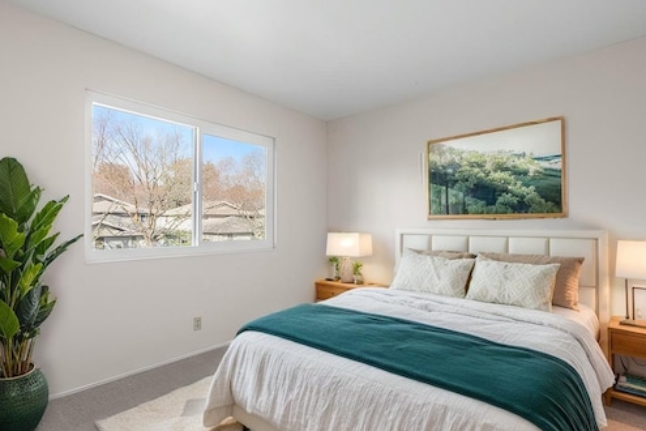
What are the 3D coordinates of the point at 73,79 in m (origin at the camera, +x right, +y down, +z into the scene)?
(-1.79, -0.98, 2.39)

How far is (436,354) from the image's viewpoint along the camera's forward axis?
5.32 feet

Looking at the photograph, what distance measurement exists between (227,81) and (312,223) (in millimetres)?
1937

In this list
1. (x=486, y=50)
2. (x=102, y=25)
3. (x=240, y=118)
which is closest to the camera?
(x=102, y=25)

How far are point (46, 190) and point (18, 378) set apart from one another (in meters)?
1.18

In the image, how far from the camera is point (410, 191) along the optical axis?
3.93 m

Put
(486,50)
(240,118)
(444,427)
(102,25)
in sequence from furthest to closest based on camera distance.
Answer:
1. (240,118)
2. (486,50)
3. (102,25)
4. (444,427)

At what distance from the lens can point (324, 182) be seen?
15.2 ft

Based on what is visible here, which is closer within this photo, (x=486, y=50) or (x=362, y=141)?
(x=486, y=50)

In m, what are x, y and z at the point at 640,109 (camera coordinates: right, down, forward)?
(2.31, -0.78, 2.83)

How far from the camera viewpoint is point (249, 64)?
3.02 metres

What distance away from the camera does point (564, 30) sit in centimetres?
267

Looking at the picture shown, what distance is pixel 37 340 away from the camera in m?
2.16

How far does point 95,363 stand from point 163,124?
6.56ft

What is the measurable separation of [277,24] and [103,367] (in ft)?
9.19

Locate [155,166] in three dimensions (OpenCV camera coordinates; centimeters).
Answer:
(-145, -42, 294)

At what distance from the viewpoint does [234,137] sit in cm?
356

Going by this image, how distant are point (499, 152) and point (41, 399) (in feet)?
12.8

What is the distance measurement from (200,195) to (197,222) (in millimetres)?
260

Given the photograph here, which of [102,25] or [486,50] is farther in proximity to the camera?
[486,50]

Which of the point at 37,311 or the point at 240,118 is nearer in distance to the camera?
the point at 37,311

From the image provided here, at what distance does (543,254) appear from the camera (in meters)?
3.07

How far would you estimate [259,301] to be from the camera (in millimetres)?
3741
